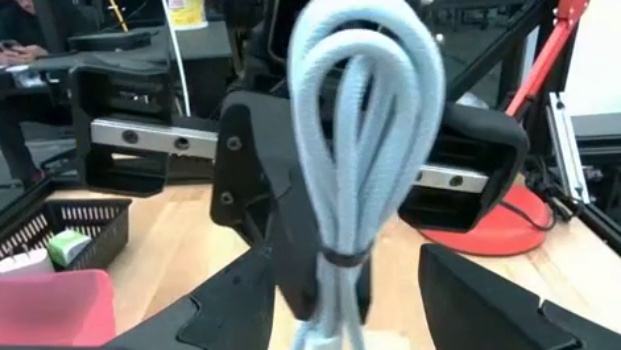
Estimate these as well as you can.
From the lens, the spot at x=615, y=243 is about 459 mm away.
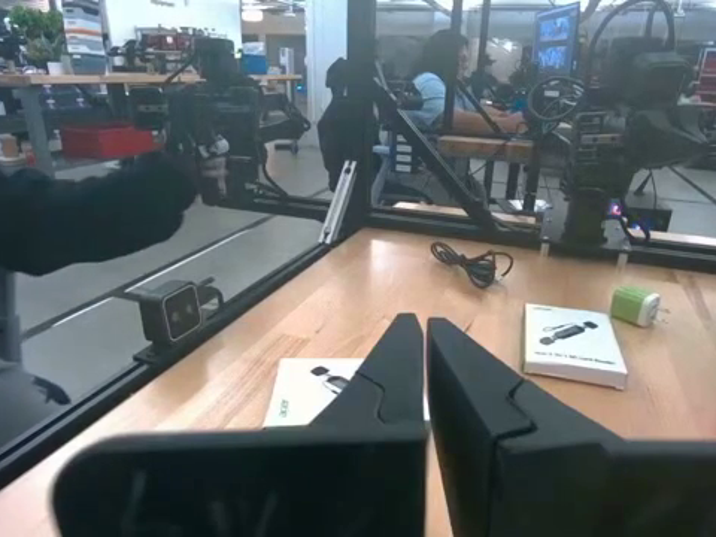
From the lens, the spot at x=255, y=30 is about 4209 mm away.
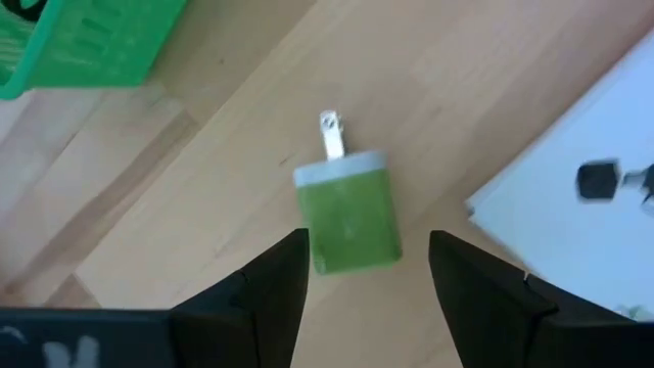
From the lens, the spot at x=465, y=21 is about 134 mm away.
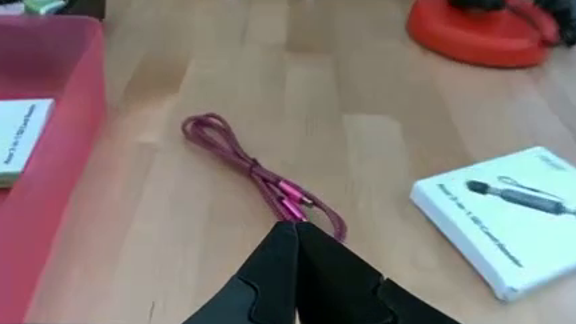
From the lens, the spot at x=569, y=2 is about 556 mm away.
